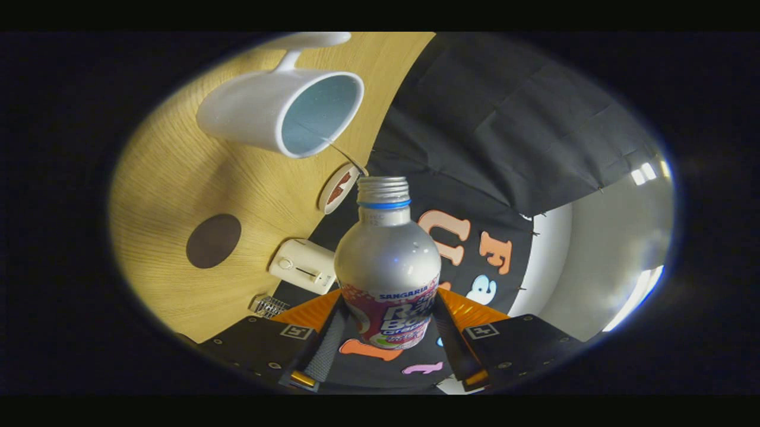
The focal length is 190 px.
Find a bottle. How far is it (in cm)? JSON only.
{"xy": [386, 252], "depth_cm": 9.3}
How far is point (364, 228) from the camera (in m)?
0.101
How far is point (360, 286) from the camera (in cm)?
9.5
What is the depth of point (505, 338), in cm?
5.8
